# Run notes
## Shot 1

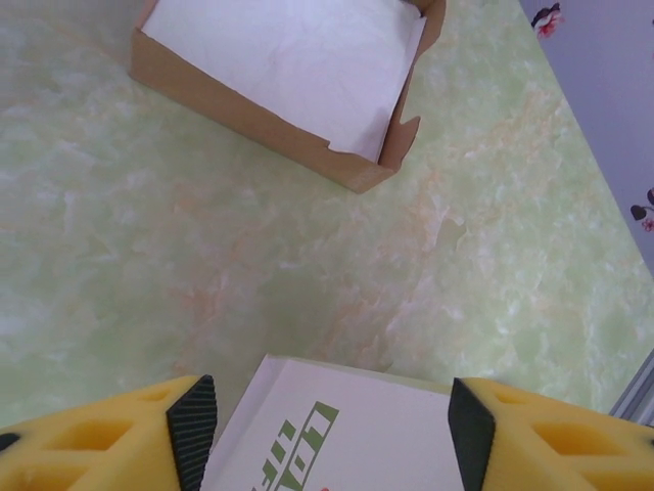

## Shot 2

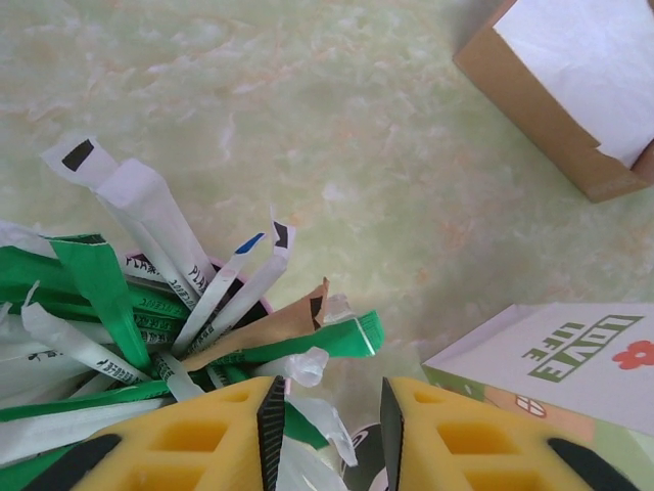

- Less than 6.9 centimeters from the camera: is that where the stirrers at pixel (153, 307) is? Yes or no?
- No
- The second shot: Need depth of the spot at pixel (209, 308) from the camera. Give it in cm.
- 17.1 centimeters
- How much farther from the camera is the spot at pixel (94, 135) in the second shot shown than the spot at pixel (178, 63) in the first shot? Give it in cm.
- 5.8 centimeters
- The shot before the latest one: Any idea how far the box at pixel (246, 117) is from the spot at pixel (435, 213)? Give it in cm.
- 20.5 centimeters
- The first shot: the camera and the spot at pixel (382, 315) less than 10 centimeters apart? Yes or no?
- No
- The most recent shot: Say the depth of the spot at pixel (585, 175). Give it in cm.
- 38.2 centimeters
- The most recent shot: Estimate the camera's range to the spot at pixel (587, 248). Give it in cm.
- 39.5 centimeters
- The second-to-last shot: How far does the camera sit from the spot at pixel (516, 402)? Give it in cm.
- 7.5 centimeters
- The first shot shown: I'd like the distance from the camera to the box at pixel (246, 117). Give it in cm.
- 28.8 centimeters
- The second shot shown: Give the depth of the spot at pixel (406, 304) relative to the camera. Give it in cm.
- 34.9 centimeters
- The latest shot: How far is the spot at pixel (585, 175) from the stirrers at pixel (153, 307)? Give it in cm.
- 39.6 centimeters
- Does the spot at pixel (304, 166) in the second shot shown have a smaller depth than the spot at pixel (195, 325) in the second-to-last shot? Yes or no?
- No
